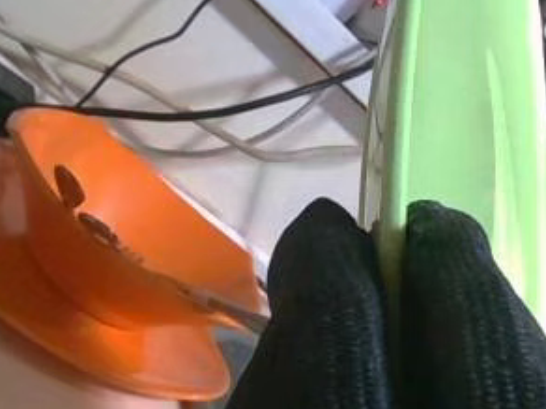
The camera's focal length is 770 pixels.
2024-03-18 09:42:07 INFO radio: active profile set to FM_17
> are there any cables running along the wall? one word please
yes
> What's the depth to the orange bowl near (x=100, y=239) in centimeters?
about 36.8 cm
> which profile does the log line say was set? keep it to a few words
FM_17
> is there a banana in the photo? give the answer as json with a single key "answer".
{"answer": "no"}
> The orange bowl near (x=100, y=239) is how far from the point at (x=47, y=393) in centimeters?
about 7.4 cm
> depth check: the point at (x=47, y=393) vs the point at (x=193, y=21), which is farther
the point at (x=193, y=21)
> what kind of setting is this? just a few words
indoors, by a pale wall
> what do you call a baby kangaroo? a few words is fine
a joey
